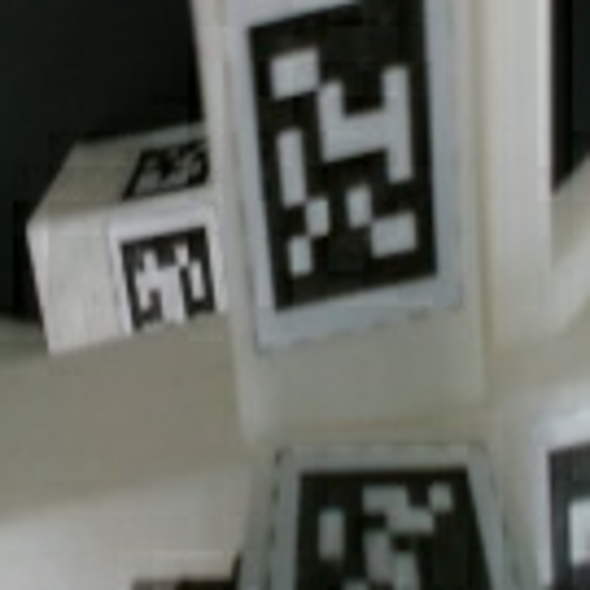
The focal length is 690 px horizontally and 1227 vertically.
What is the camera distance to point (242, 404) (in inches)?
3.42

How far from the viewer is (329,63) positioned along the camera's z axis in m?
0.077

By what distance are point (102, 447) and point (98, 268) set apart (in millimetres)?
69

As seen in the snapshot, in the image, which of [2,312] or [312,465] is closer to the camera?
[312,465]

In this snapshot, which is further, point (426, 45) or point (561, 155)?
point (561, 155)

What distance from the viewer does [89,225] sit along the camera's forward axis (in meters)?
0.157

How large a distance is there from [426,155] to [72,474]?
52 millimetres

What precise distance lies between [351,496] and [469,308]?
0.021m

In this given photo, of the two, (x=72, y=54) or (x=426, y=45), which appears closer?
(x=426, y=45)

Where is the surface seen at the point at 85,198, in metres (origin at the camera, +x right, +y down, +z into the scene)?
(-0.048, -0.013, 0.163)

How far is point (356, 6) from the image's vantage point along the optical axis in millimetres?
75

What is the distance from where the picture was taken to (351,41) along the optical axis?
0.076 meters

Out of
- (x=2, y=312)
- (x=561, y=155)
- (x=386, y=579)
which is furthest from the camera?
(x=2, y=312)

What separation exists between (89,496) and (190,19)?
99 mm

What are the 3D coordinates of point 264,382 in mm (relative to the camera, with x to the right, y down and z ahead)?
(-4, 6, 86)

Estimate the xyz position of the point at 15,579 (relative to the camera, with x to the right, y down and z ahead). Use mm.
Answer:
(-36, 21, 92)

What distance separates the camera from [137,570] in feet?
0.298

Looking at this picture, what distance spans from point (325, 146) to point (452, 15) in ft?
0.054

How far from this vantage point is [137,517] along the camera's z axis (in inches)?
3.52

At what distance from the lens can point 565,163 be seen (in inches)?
6.73

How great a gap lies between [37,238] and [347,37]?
0.105m

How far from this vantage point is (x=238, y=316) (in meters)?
0.084

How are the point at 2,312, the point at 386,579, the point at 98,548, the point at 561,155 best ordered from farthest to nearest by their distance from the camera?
1. the point at 2,312
2. the point at 561,155
3. the point at 98,548
4. the point at 386,579
